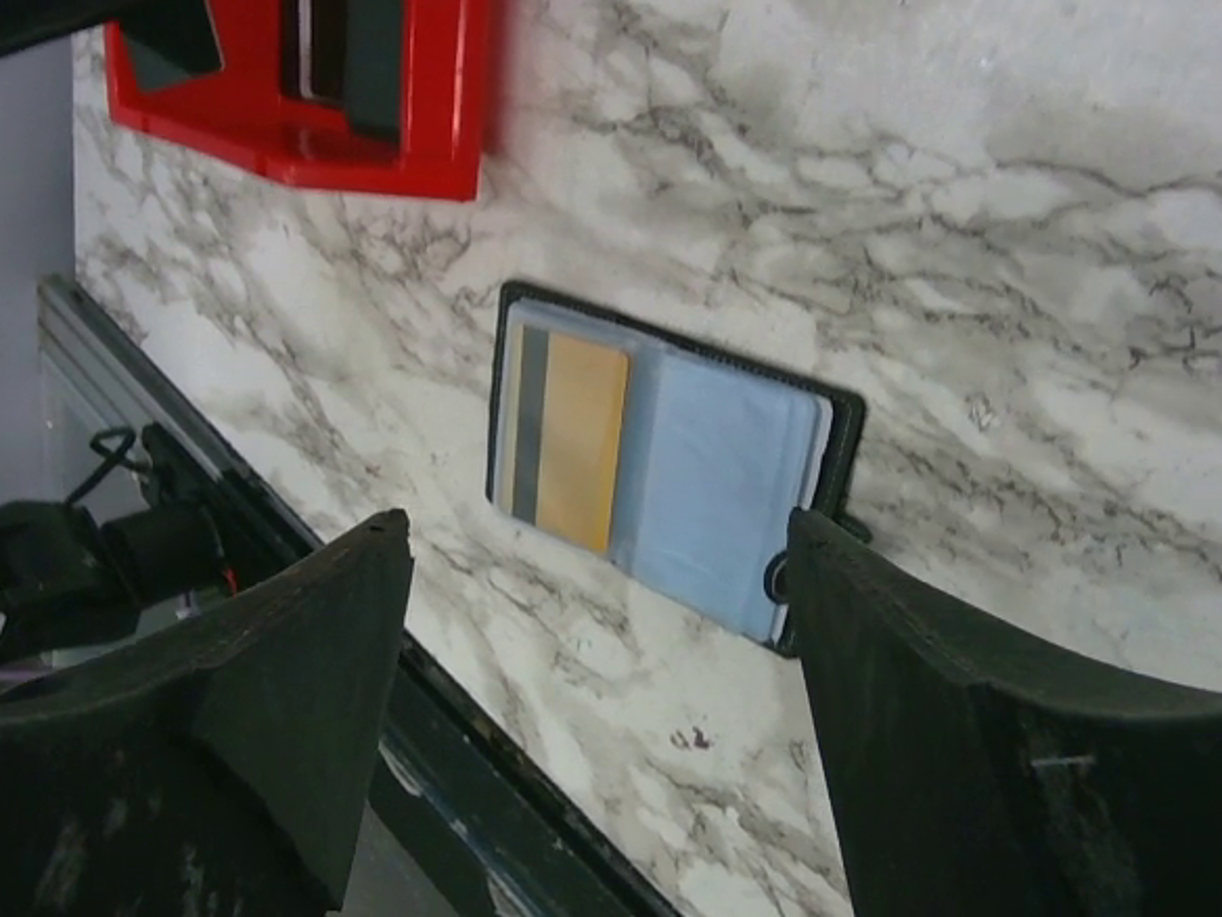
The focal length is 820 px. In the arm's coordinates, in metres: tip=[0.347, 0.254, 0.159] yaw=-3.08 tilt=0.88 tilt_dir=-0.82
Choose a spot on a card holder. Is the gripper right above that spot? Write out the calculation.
Card holder: pixel (660, 451)
Going straight down, the gripper lands at: (884, 396)
Offset right in the image ≈ -0.080 m
Offset up in the image ≈ -0.028 m
Image right, in the arm's axes = (cos(yaw), sin(yaw)) = (cos(-3.08), sin(-3.08)) = (-0.998, -0.062)
Image up, in the arm's axes = (-sin(yaw), cos(yaw)) = (0.062, -0.998)
Move = offset right × image right + offset up × image up = -0.080 × (-0.998, -0.062) + (-0.028) × (0.062, -0.998) = (0.078, 0.033) m
New position = tip + move = (0.347, 0.254) + (0.078, 0.033) = (0.425, 0.287) m
Length of the move = √(0.078² + 0.033²) = 0.085 m
Lined up (within 0.02 m)? 0.085 ≥ 0.02, so no
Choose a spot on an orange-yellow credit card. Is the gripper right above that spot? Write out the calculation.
Orange-yellow credit card: pixel (563, 382)
Going straight down, the gripper lands at: (884, 396)
Offset right in the image ≈ -0.122 m
Offset up in the image ≈ -0.005 m
Image right, in the arm's axes = (cos(yaw), sin(yaw)) = (cos(-3.08), sin(-3.08)) = (-0.998, -0.062)
Image up, in the arm's axes = (-sin(yaw), cos(yaw)) = (0.062, -0.998)
Move = offset right × image right + offset up × image up = -0.122 × (-0.998, -0.062) + (-0.005) × (0.062, -0.998) = (0.121, 0.013) m
New position = tip + move = (0.347, 0.254) + (0.121, 0.013) = (0.468, 0.267) m
Length of the move = √(0.121² + 0.013²) = 0.122 m
Lined up (within 0.02 m)? 0.122 ≥ 0.02, so no
